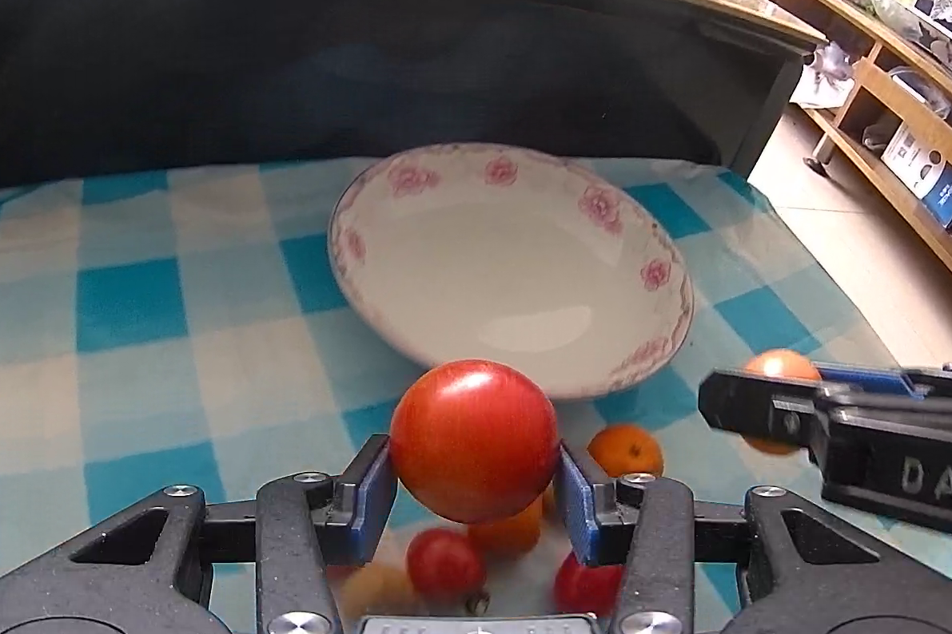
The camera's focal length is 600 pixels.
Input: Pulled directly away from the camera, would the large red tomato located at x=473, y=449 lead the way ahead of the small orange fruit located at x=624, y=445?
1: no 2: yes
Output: 1
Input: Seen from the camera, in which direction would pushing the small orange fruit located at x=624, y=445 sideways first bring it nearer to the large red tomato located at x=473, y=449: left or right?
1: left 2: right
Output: 1
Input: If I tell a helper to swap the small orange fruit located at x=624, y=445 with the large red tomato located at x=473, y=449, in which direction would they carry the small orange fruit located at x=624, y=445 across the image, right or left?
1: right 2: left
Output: 2
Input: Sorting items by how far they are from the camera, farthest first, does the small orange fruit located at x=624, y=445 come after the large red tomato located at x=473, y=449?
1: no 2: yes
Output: 1
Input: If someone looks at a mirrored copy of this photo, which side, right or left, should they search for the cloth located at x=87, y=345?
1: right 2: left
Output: 1
